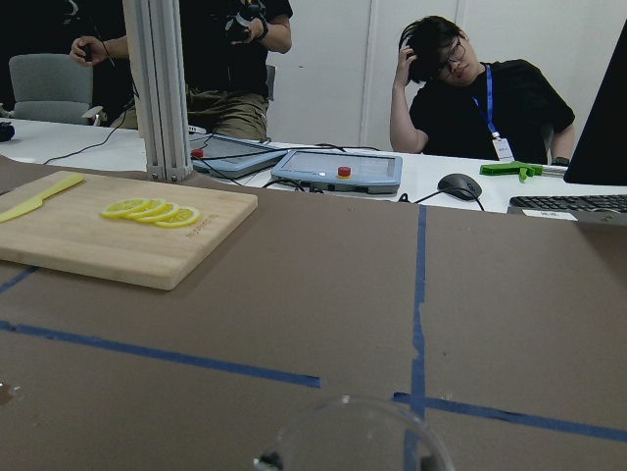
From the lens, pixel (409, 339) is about 39.1 cm away.
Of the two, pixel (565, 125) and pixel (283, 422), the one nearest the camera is pixel (283, 422).
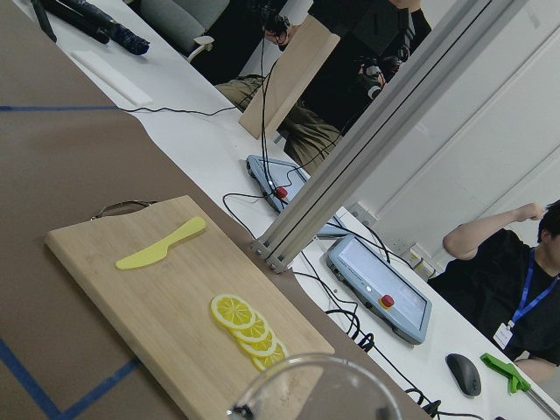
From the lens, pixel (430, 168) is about 235.4 cm away.
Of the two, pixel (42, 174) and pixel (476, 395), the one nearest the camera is pixel (42, 174).
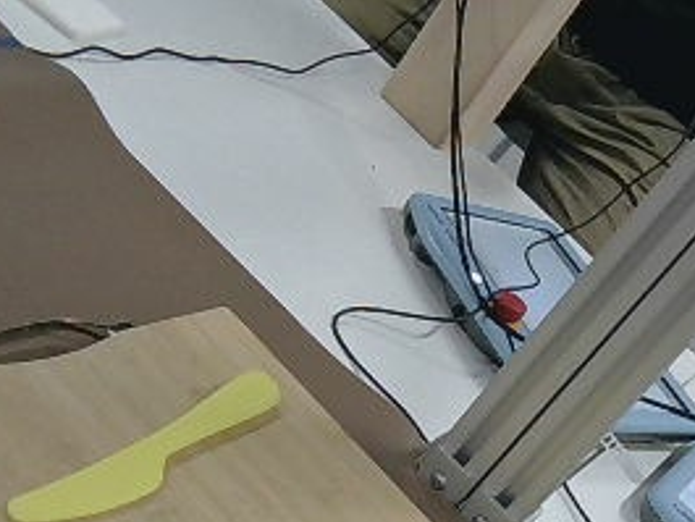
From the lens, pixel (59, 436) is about 51.8 cm away.
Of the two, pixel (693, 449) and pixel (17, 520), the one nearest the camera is pixel (17, 520).
